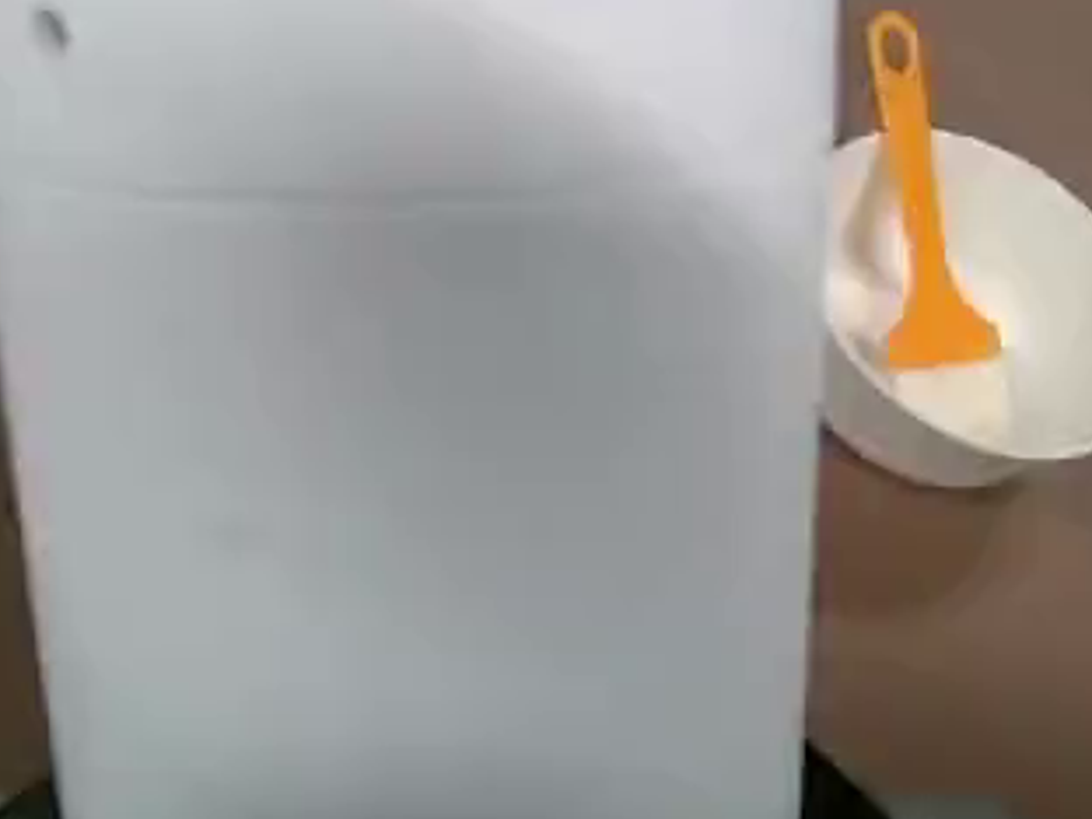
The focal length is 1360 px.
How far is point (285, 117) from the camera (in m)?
0.070
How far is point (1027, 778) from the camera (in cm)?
37.1
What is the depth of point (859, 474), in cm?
41.3
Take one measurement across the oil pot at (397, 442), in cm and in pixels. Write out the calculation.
Physical size: about 5.1 cm
Edge pixels: (15, 470), (813, 470)
Apparent size = 813 - 15 = 798 px
